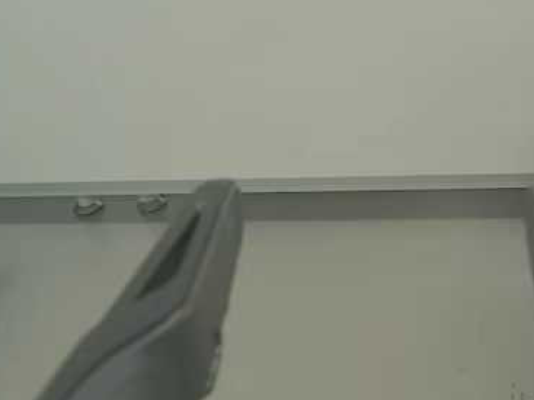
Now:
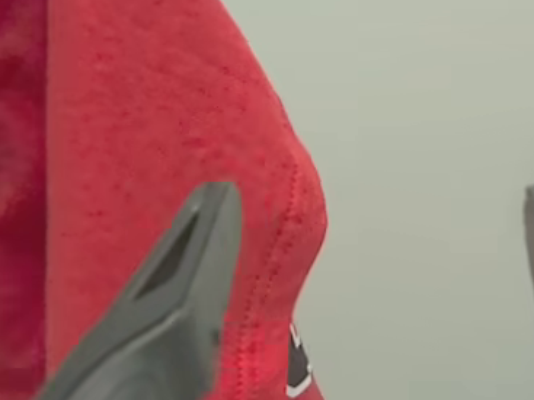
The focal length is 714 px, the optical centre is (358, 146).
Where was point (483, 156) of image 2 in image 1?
out of view
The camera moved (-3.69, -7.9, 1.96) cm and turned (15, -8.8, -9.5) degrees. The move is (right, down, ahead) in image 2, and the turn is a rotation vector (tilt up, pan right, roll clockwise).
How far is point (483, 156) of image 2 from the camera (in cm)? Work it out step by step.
Match in image 1: out of view, so can't triangulate
Depth ≈ 68.3 cm
